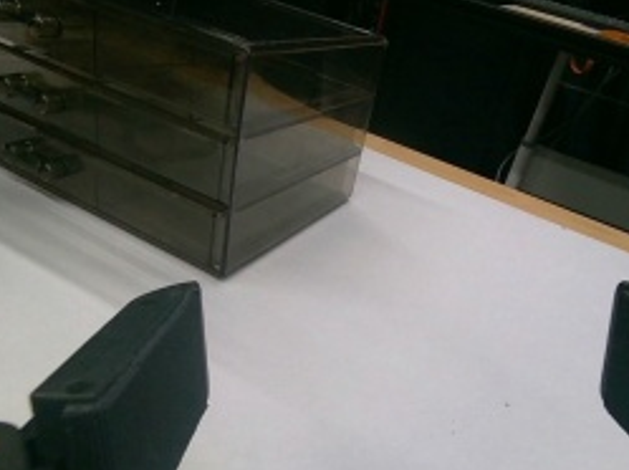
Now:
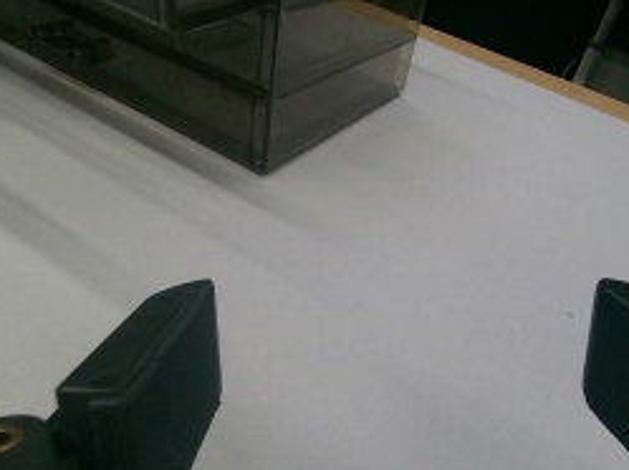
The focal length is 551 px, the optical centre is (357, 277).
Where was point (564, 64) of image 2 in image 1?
[498, 163]
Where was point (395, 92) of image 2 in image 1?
[343, 198]
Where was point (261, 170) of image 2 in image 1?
[220, 274]
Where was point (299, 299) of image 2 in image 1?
[256, 397]
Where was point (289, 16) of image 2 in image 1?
[248, 142]
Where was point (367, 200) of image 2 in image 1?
[319, 301]
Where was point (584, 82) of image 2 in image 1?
[518, 179]
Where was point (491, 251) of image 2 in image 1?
[433, 345]
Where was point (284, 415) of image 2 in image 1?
out of view
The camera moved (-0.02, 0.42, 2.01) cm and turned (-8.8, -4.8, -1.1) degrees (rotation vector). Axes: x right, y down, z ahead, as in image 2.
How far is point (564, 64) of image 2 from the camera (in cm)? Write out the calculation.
In image 1: (498, 163)
Lens distortion: small
Corrected for the turn = (498, 163) rotated by (8.8, 4.8, 1.1) degrees = (559, 70)
Parallax in y = 70 - 64 = 6 px, too small to triangulate
Depth ~ 156.8 cm
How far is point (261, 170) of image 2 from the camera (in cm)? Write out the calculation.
In image 1: (220, 274)
Lens distortion: small
Corrected for the turn = (220, 274) rotated by (8.8, 4.8, 1.1) degrees = (268, 187)
Parallax in y = 187 - 170 = 17 px
Pixels from centre = 187 - 277 = -90 px
Depth = (focal length * move down - pixels from centre * move ahead) / parallax = (551 * 0.42 - (-90) * 2.01) / 17 = (231.42 - (-180.9)) / 17 = 412.32 / 17 = 24.3 cm
